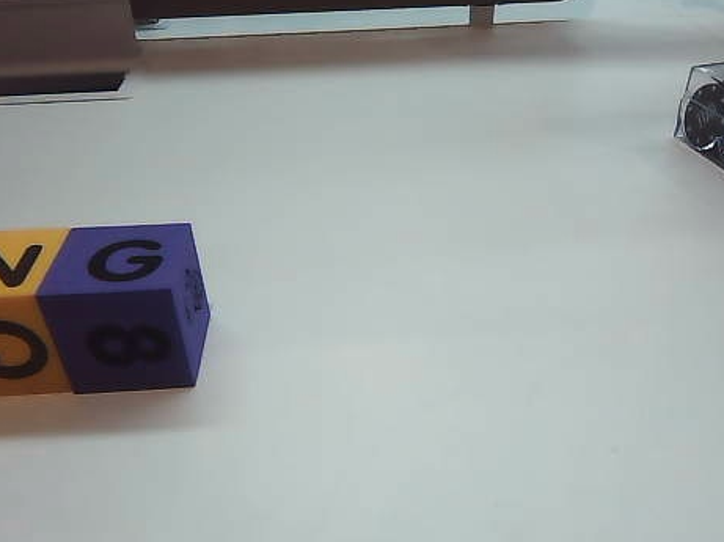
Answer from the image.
* **the purple block at [123, 300] width:** 6.8cm
